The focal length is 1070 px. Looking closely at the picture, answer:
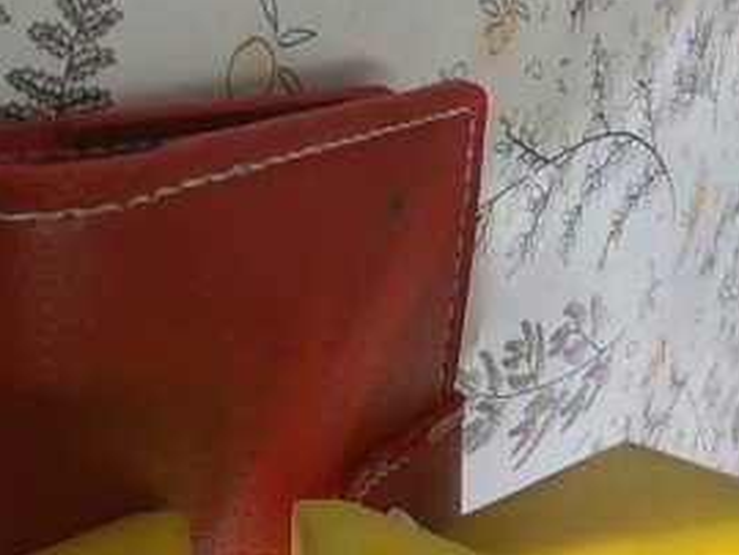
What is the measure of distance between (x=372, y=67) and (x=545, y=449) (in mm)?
143

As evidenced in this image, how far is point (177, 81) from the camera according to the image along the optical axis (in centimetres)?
10.2

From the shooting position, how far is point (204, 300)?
3.45 inches

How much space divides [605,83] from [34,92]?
0.154 m

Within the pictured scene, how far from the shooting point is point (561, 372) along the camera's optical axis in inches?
9.81

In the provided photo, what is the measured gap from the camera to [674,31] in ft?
0.827

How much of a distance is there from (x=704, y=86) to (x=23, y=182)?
0.250 m

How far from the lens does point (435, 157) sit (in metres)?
0.118

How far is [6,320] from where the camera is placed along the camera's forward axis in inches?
2.89

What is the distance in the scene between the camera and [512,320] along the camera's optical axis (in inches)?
8.21

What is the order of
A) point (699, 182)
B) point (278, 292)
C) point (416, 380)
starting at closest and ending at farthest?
point (278, 292)
point (416, 380)
point (699, 182)

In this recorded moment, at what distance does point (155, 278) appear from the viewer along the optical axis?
8.1cm

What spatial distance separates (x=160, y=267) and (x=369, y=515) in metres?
0.027

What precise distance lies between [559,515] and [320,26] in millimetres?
62

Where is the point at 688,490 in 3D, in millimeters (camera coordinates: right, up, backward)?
(35, -24, -130)

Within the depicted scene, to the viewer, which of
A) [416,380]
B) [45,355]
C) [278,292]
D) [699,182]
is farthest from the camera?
[699,182]

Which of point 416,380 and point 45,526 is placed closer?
point 45,526

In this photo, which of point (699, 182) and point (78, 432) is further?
point (699, 182)

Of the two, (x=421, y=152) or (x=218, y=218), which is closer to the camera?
(x=218, y=218)

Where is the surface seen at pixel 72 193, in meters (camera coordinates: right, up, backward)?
(-0.021, 0.006, -0.072)

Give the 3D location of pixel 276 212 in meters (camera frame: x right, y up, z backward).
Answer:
(-0.008, 0.006, -0.093)

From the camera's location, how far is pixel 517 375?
22.2 centimetres

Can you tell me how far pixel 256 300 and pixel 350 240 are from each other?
1.5 centimetres
